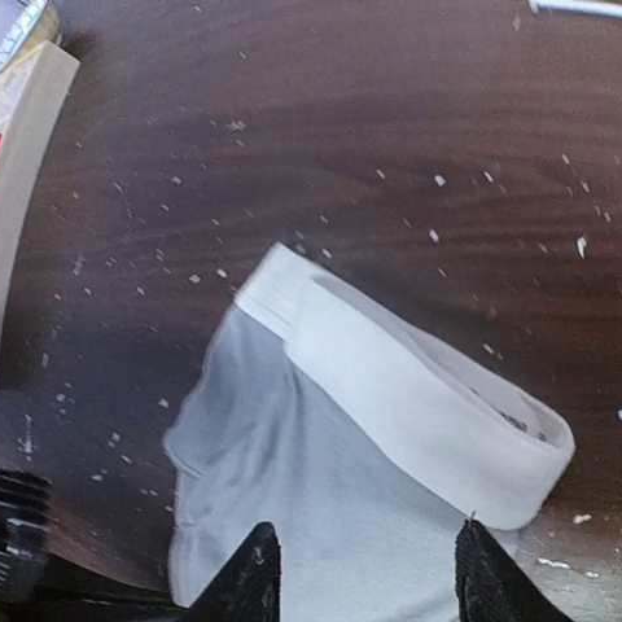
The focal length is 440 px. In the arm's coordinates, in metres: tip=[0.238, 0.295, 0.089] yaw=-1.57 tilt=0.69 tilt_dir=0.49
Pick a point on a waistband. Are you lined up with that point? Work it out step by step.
Waistband: pixel (407, 401)
Where the gripper would land if lowered vertically: (430, 487)
Offset right in the picture ≈ -0.007 m
Offset up in the picture ≈ 0.032 m
Picture right, in the arm's axes = (cos(yaw), sin(yaw)) = (cos(-1.57), sin(-1.57)) = (0.001, -1.000)
Picture up, in the arm's axes = (-sin(yaw), cos(yaw)) = (1.000, 0.001)
Move = offset right * picture right + offset up * picture up = -0.007 * (0.001, -1.000) + 0.032 * (1.000, 0.001) = (0.032, 0.007) m
New position = tip + move = (0.238, 0.295) + (0.032, 0.007) = (0.270, 0.302) m
Length of the move = sqrt(0.032^2 + 0.007^2) = 0.033 m
Lined up (within 0.02 m)? 0.033 >= 0.02, so no
